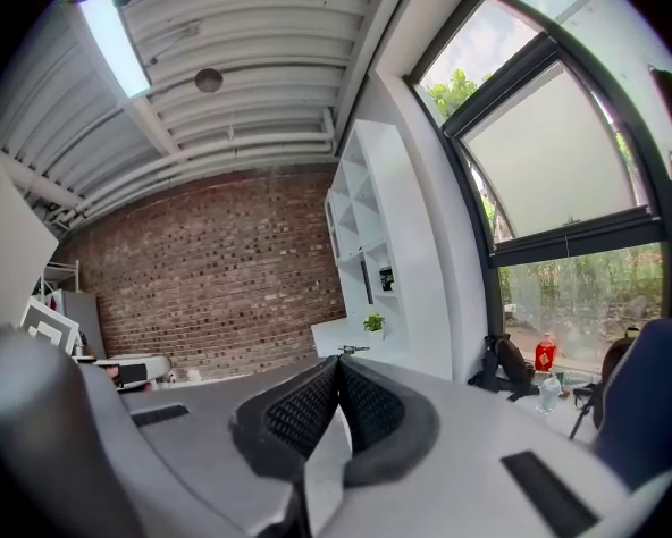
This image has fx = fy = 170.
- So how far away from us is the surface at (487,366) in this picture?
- Its depth is about 62 cm.
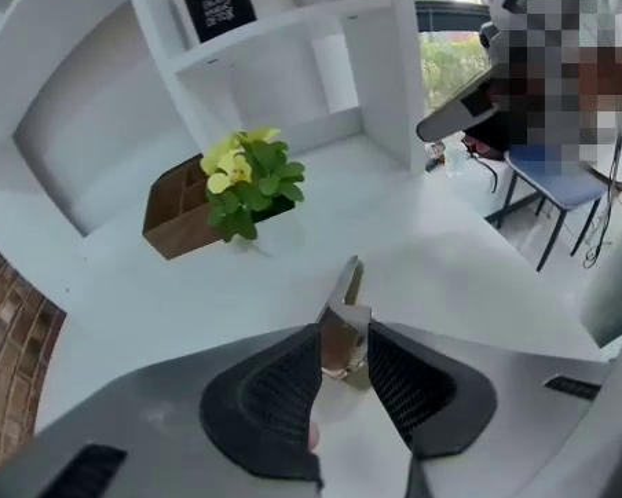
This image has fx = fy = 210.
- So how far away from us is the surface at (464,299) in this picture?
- Its depth is about 16 cm.
